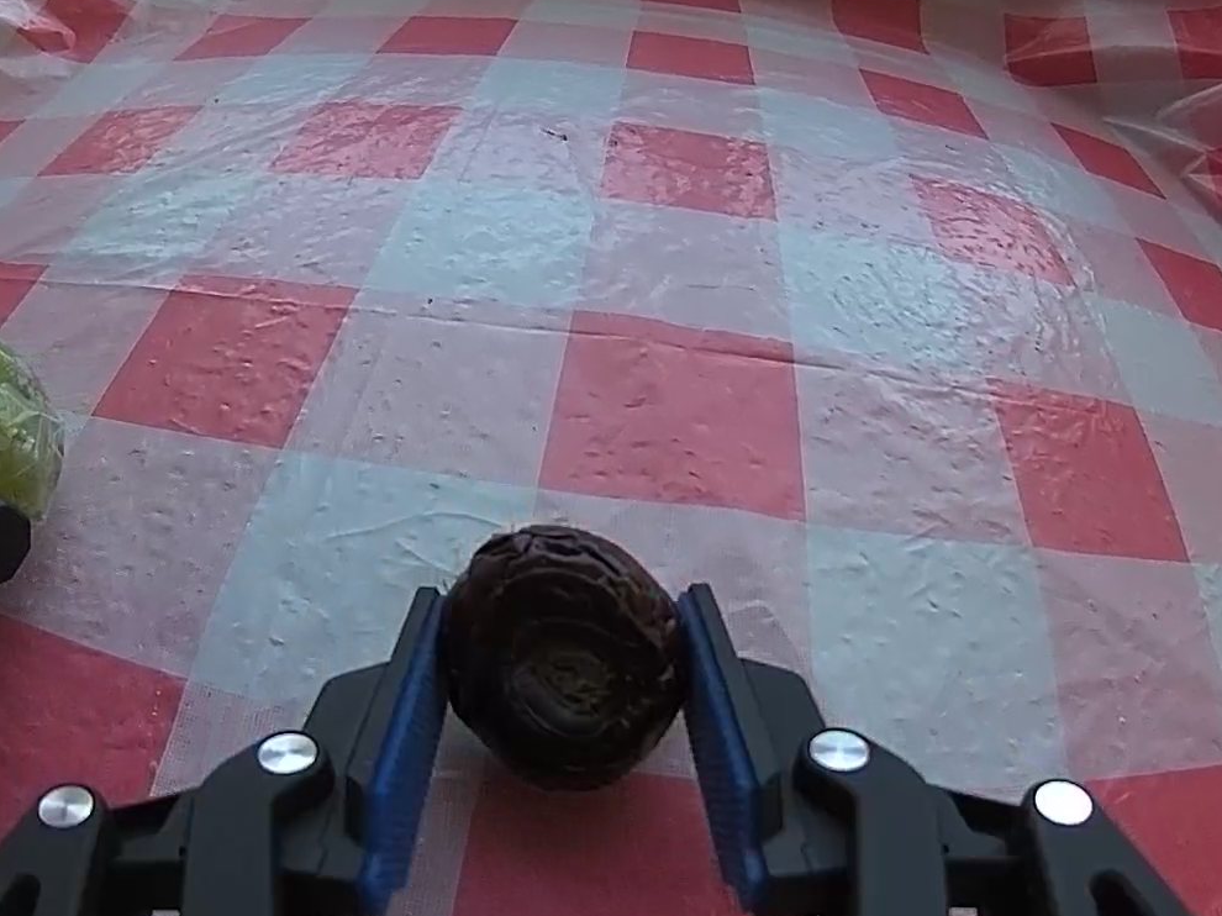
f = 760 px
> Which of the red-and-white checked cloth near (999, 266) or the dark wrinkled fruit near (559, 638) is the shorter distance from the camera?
The dark wrinkled fruit
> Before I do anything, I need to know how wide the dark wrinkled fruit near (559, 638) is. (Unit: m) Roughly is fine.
~0.04 meters
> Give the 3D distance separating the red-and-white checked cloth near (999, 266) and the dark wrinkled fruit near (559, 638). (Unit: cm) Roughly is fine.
~21 centimeters
